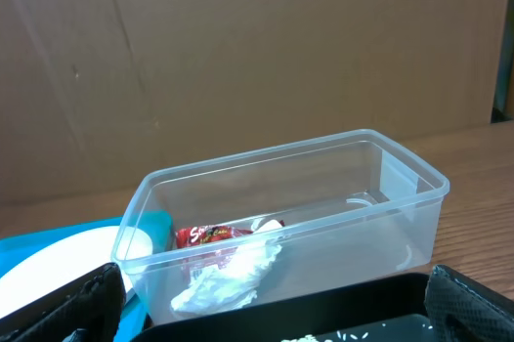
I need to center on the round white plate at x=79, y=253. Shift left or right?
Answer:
Left.
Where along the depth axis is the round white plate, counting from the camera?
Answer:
Roughly 42.1 centimeters.
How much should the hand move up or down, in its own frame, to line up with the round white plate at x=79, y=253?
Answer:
21.2 centimeters down.
